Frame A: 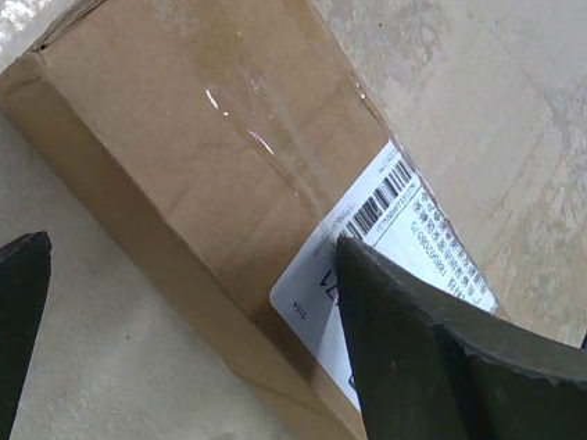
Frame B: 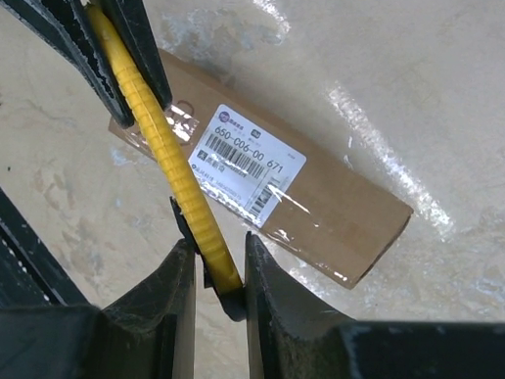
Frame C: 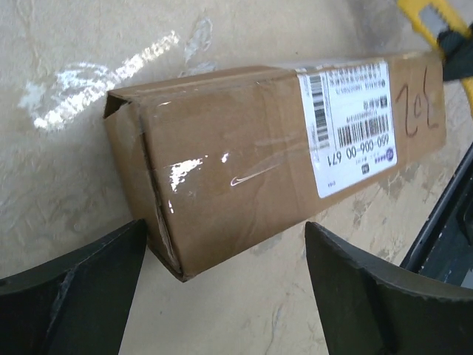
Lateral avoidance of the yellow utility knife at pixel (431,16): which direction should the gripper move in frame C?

left

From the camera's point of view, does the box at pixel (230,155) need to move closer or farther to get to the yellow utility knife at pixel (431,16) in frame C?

farther

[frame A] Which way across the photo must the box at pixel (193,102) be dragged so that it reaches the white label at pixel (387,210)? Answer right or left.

right

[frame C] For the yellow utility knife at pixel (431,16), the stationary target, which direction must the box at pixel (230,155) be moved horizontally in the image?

right

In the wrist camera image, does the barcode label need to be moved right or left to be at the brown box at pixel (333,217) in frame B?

right

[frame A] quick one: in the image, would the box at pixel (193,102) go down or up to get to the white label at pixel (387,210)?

down

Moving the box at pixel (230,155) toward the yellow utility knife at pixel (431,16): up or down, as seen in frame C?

up

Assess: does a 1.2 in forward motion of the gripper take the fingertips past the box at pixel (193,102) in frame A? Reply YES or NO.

YES

